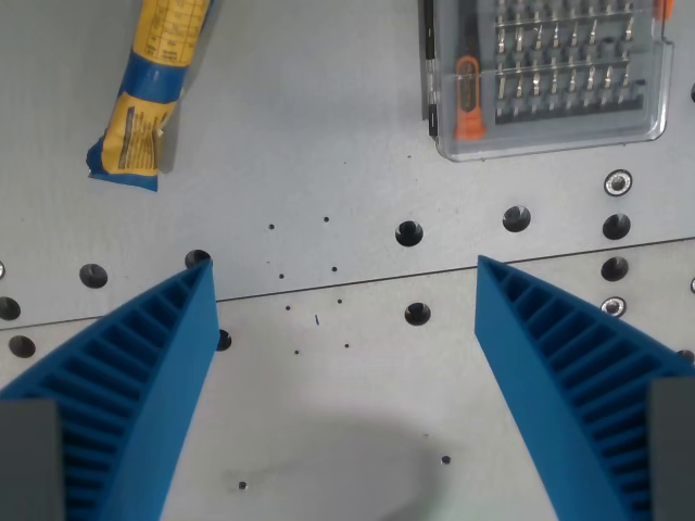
Distance from camera: which is greater, the blue bag located at (152, 92) or point (260, 504)? Tell me briefly. Point (260, 504), I'd say.
What depth would a depth sensor at the camera report for the grey table located at (326, 130)? (Unit: cm) Tell me briefly. Depth: 40.6 centimeters.
Is point (383, 350) nearer to the point the photo was taken from than point (29, 157)? (Y/N) N
